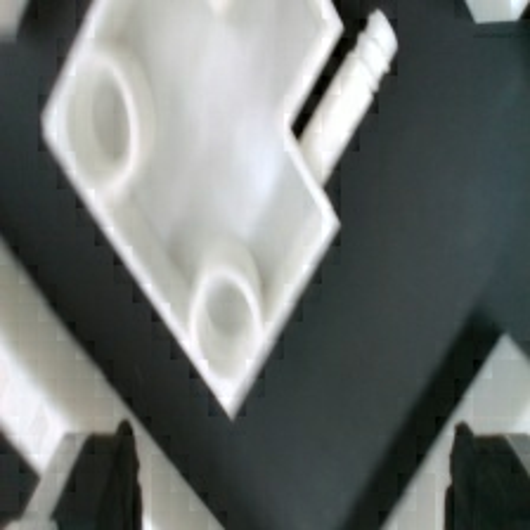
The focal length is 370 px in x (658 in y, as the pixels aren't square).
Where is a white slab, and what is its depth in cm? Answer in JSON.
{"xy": [202, 178], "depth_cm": 18.3}
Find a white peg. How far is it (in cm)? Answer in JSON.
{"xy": [351, 83], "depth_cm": 16.0}
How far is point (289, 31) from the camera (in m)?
0.171
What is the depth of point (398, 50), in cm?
17.5
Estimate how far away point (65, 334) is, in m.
0.193
